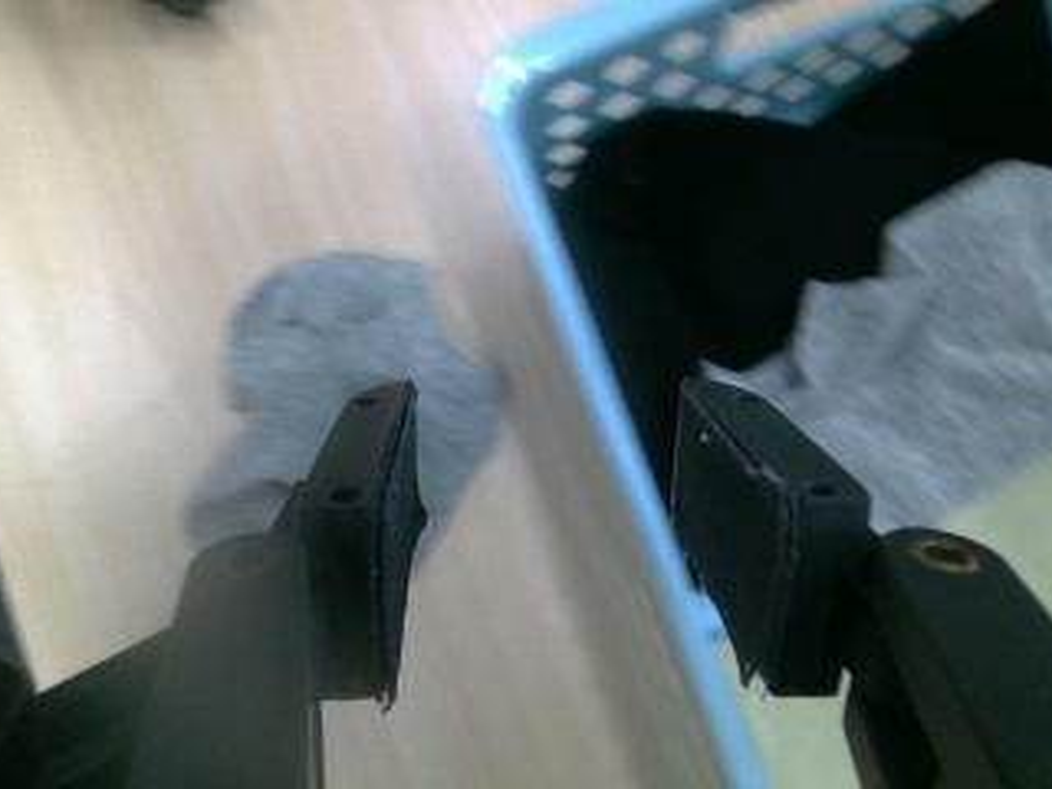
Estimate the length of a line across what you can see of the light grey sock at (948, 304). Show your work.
Actual size ~ 7.9 cm
Edges: (899, 217), (1034, 455)
Apparent size = sqrt((1034 - 899)**2 + (455 - 217)**2) = 274 px
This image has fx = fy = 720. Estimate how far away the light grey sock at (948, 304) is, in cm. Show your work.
Depth = focal length * actual size / apparent size = 720 * 7.9 / 274 = 20.8 cm
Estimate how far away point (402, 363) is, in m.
0.24
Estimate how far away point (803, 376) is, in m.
0.21
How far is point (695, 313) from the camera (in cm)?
22.3
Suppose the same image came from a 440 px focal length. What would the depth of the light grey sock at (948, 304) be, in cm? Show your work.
Depth = focal length * actual size / apparent size = 440 * 7.9 / 274 = 12.7 cm
